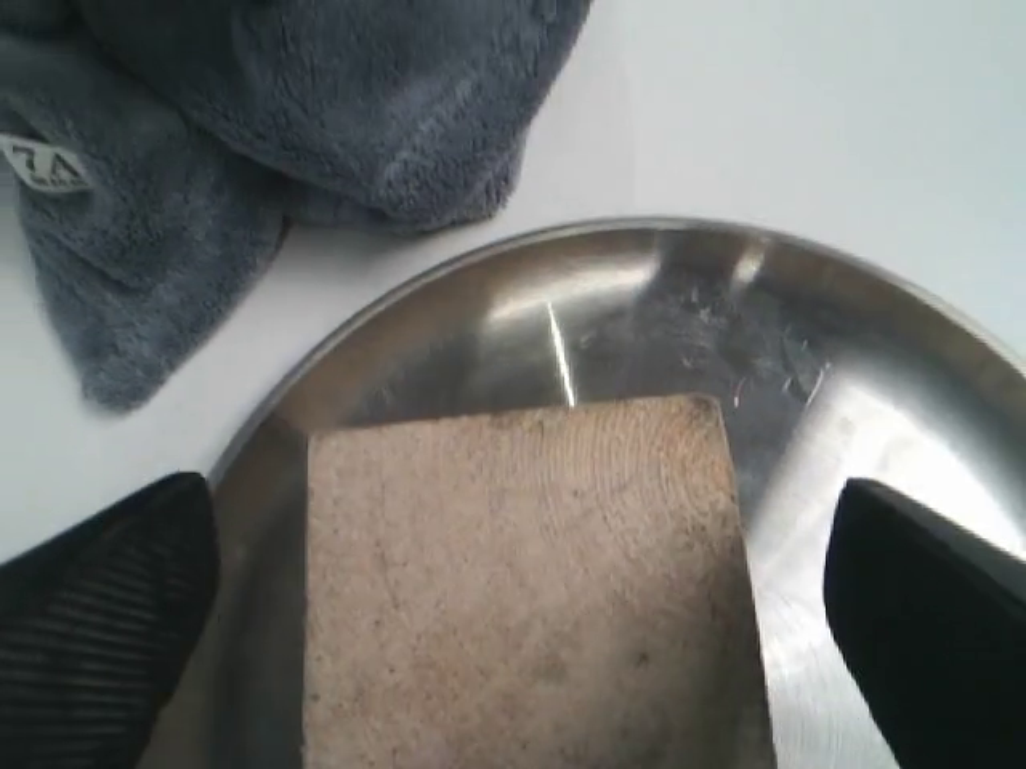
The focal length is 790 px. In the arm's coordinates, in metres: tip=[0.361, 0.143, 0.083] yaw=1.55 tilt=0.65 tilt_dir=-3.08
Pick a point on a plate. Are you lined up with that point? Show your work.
Plate: pixel (842, 375)
Where the gripper would land if lowered straight down: (525, 576)
Offset right in the picture ≈ 0.089 m
Offset up in the picture ≈ 0.059 m
Picture right, in the arm's axes = (cos(yaw), sin(yaw)) = (cos(1.55), sin(1.55)) = (0.021, 1.000)
Picture up, in the arm's axes = (-sin(yaw), cos(yaw)) = (-1.000, 0.021)
Move = offset right · picture right + offset up · picture up = 0.089 · (0.021, 1.000) + 0.059 · (-1.000, 0.021) = (-0.057, 0.090) m
Target = tip + move = (0.361, 0.143) + (-0.057, 0.090) = (0.304, 0.233) m
Length of the move = √((-0.057)² + 0.090²) = 0.107 m
Lined up (within 0.02 m)? 0.107 ≥ 0.02, so no
